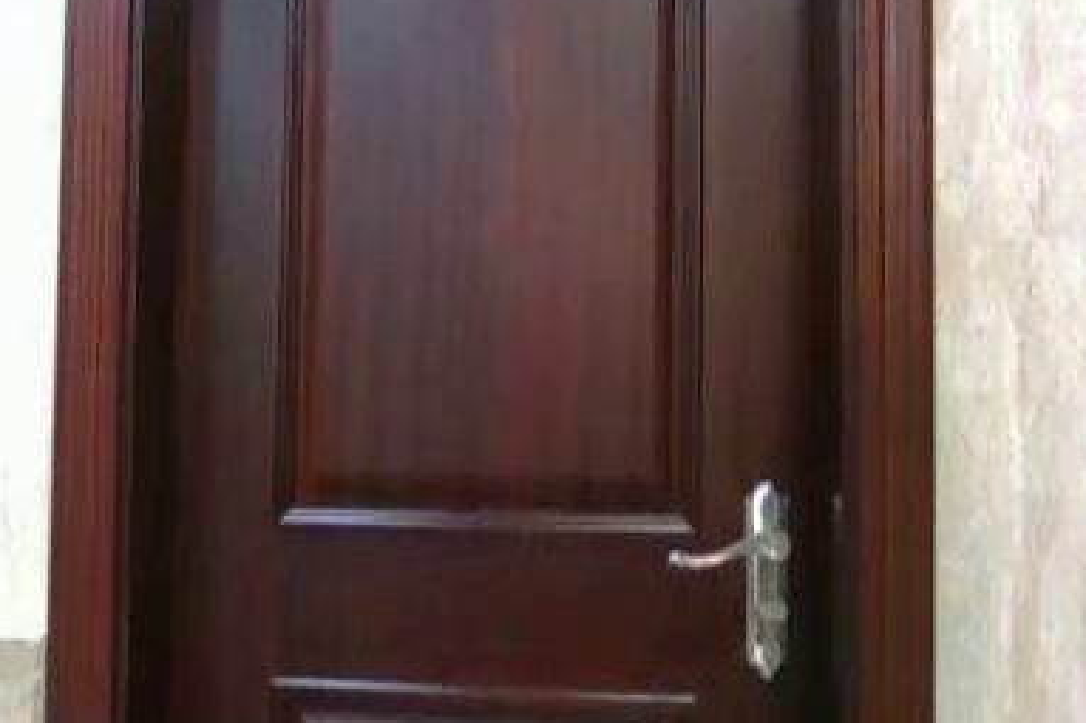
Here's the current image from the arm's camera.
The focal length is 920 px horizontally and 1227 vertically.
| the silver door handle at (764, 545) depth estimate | 0.937 metres. |
